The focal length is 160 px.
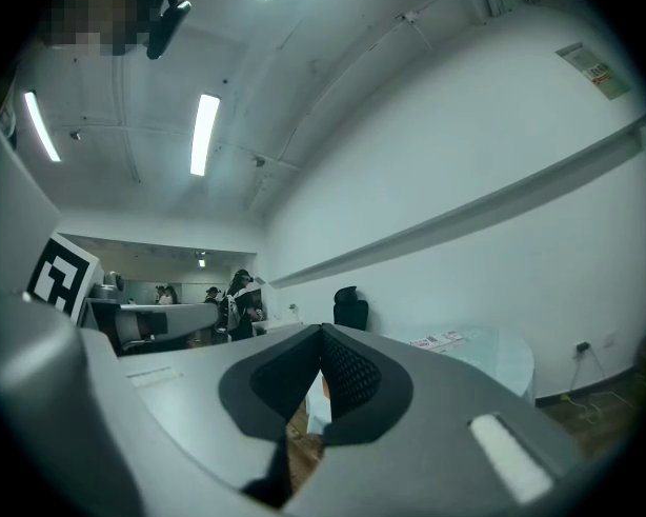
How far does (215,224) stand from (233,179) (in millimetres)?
1024

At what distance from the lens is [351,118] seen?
1467 millimetres

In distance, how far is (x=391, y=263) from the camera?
1.317 metres

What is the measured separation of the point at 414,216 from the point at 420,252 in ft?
0.968

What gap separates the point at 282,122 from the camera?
1.550 meters

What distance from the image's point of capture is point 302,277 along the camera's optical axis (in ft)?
7.874

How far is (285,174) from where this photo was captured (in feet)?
7.943

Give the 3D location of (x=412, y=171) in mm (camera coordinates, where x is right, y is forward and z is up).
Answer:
(678, 1002, 651)

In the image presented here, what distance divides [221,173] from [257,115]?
51.07 inches

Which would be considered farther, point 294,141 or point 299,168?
point 299,168

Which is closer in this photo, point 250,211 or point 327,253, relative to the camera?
point 327,253

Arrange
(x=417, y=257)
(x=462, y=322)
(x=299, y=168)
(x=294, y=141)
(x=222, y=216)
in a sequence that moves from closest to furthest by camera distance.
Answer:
(x=462, y=322), (x=417, y=257), (x=294, y=141), (x=299, y=168), (x=222, y=216)

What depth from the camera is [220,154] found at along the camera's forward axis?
73.18 inches

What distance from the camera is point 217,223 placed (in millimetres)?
2881

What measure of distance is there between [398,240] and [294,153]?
73.88 inches

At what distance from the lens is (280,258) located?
270.0cm

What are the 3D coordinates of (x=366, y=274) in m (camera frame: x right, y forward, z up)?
(0.426, 1.521, -0.156)
